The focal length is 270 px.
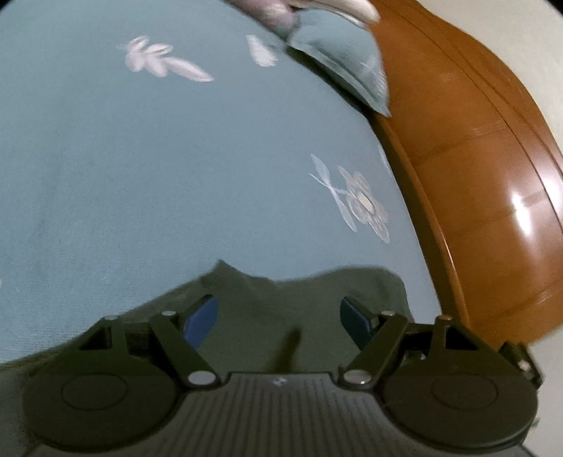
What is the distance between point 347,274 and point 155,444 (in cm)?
25.3

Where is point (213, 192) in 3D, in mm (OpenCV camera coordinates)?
(-55, -30, 208)

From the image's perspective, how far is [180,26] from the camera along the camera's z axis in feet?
0.919

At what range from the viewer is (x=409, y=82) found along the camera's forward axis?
0.763m

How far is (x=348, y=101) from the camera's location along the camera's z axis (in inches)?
29.68

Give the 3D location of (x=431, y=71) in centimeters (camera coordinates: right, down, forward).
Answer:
(54.3, -57.3, 71.6)

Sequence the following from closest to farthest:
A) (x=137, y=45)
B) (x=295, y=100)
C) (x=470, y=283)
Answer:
1. (x=137, y=45)
2. (x=295, y=100)
3. (x=470, y=283)

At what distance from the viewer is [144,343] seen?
3.14 inches

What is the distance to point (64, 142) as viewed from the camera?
0.409 feet

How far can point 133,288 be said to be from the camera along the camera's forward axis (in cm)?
13.1

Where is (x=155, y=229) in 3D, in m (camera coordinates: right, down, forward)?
(-0.081, 0.000, 0.158)

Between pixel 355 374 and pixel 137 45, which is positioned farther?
pixel 137 45

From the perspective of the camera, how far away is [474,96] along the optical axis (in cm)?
61.4

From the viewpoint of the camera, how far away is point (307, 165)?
0.351m

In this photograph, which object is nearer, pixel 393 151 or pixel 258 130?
pixel 258 130

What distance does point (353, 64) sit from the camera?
63.4cm

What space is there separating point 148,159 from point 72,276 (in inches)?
4.02

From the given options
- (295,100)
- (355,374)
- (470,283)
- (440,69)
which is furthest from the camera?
(440,69)

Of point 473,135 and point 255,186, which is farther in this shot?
point 473,135

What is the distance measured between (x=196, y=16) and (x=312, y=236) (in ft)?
1.375

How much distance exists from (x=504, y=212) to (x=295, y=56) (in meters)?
0.705

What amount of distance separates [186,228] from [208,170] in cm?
6.1

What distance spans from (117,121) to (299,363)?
234 millimetres
